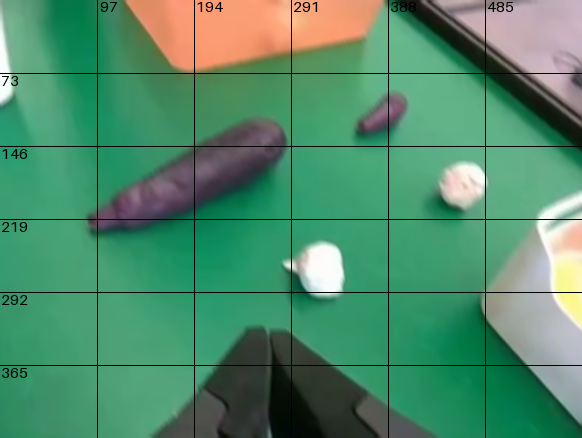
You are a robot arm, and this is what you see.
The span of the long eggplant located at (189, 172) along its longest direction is 15.8 cm.
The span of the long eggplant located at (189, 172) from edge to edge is 3.7 cm.
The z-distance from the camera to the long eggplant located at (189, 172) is 33.5 cm.
